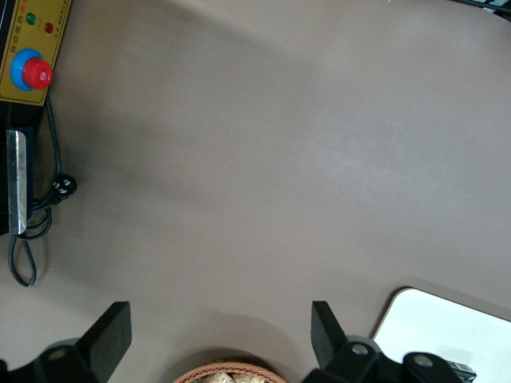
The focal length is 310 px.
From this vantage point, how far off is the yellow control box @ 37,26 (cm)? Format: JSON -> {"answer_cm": 42.4}
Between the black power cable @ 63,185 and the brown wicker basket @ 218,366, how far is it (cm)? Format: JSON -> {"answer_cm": 39.7}
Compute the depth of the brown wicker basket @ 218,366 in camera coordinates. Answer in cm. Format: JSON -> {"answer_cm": 52.9}
